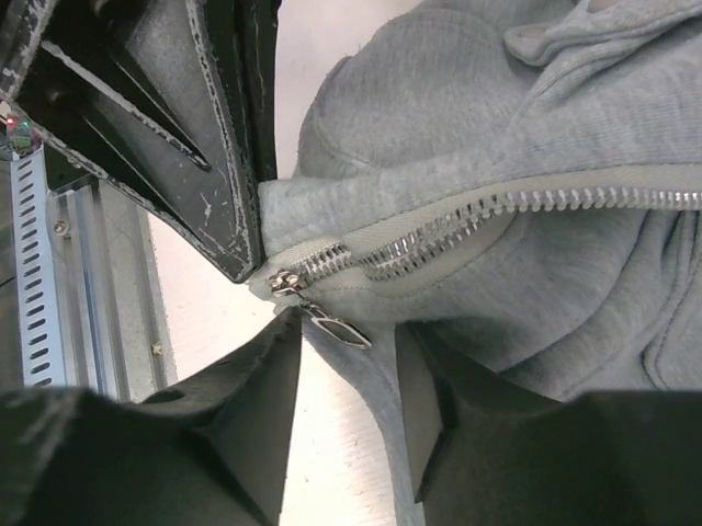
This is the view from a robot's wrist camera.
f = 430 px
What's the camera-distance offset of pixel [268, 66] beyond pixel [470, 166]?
3.9 centimetres
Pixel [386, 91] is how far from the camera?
18.9 centimetres
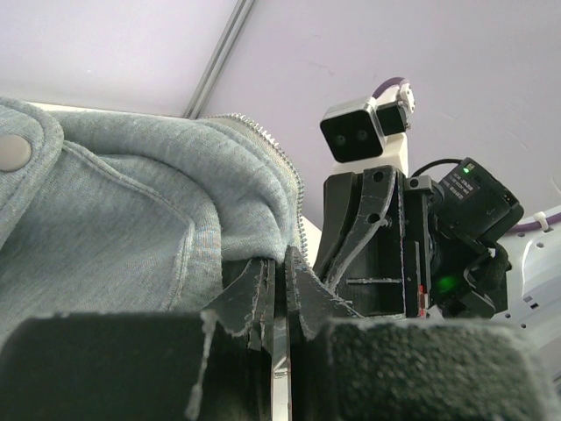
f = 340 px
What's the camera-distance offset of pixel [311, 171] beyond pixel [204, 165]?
67.6 centimetres
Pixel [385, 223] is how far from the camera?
22.4 centimetres
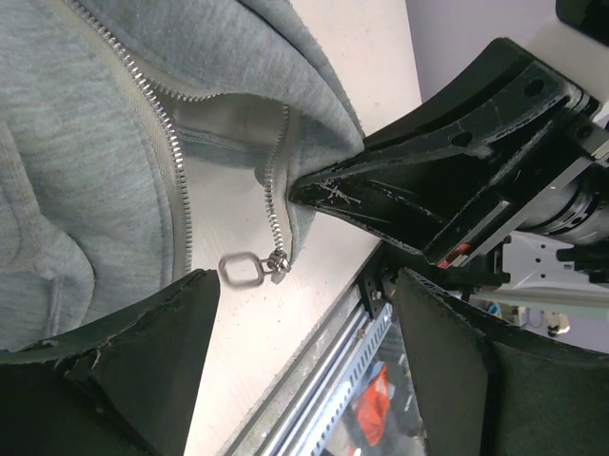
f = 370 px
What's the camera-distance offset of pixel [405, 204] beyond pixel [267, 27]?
4.7 centimetres
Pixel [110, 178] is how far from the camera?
13.8 centimetres
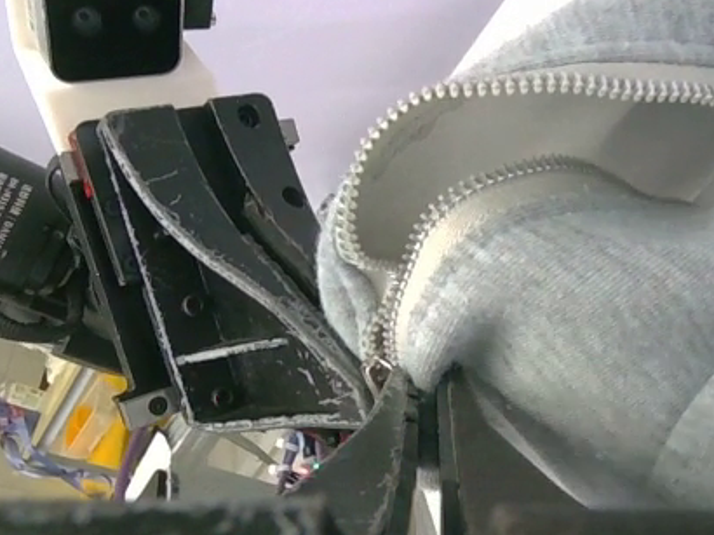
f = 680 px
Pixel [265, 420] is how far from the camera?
19.2 centimetres
